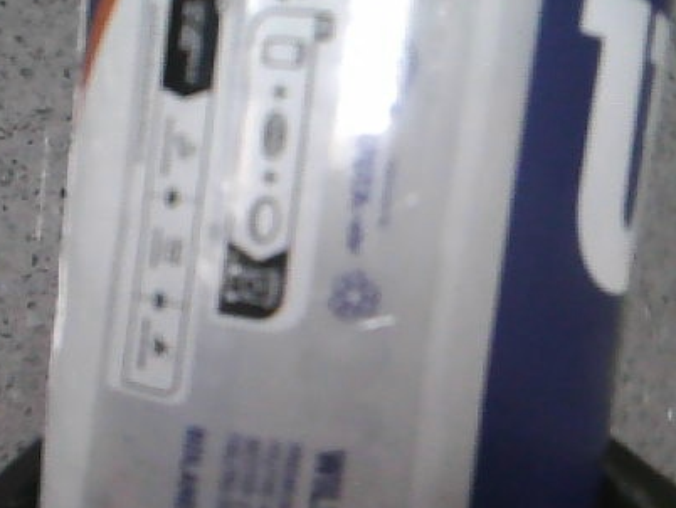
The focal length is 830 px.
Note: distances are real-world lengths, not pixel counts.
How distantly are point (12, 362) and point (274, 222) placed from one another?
0.16 m

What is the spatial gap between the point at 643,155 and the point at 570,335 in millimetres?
21

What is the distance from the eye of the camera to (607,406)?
9.4 cm

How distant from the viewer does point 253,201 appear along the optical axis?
7.5 centimetres

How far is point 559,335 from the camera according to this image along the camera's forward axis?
0.08m

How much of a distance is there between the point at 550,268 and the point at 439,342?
1.4 centimetres

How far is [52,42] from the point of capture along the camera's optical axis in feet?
0.71

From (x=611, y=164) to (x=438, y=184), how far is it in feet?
0.07

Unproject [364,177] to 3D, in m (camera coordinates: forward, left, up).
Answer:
(0.075, -0.002, 0.007)

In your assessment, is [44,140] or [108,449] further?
[44,140]

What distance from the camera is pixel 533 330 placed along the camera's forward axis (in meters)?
0.08

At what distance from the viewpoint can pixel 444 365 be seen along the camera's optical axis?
0.256ft

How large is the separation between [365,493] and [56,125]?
0.17 meters

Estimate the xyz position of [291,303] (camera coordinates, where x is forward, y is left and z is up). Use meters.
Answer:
(0.076, 0.004, -0.005)

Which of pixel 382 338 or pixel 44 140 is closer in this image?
pixel 382 338

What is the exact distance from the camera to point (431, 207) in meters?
0.08

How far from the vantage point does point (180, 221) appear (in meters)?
0.08

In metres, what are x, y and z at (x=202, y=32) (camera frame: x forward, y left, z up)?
(0.075, 0.012, 0.020)

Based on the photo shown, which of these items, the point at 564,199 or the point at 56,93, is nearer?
the point at 564,199

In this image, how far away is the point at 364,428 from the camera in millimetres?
77

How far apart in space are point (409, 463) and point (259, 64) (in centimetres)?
3.9
